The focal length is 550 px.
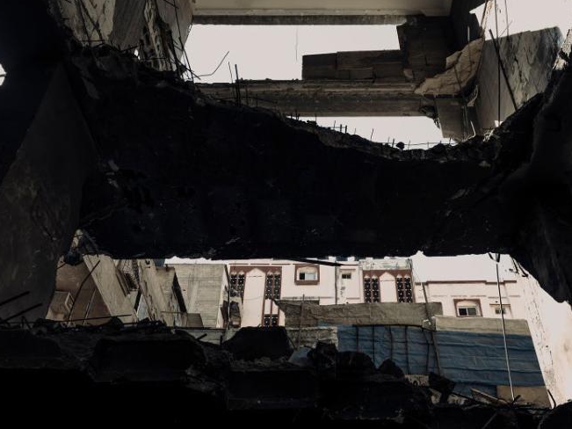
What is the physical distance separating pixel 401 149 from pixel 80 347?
355cm

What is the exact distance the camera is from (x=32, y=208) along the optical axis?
407cm

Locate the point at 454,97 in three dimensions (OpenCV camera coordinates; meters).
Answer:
(3.32, -2.30, 10.63)

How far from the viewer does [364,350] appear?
1607 cm

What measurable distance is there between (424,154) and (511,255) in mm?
1917

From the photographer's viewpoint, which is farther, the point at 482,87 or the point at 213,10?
the point at 213,10

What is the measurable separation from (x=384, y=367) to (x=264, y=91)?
857cm

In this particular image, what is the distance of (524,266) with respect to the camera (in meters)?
6.08

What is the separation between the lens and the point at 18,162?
387 cm

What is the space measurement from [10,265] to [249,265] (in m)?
47.5

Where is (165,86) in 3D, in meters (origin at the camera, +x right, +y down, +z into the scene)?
(-1.02, -1.09, 4.74)

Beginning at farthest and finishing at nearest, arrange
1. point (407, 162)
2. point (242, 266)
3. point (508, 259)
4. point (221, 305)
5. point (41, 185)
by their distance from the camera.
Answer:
point (242, 266) → point (221, 305) → point (508, 259) → point (407, 162) → point (41, 185)

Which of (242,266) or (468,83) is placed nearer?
(468,83)

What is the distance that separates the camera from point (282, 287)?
50006 mm

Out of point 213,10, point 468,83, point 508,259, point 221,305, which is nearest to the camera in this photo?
point 508,259

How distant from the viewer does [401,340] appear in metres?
16.1

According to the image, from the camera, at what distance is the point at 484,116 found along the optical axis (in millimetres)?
9685

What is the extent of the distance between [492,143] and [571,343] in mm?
2084

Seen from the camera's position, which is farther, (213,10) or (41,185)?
(213,10)

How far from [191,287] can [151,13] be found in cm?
2986

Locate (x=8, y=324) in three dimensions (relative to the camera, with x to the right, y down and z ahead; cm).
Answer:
(-154, 61, 309)

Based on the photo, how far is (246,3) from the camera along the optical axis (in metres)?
13.0

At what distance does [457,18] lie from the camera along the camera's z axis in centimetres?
1158
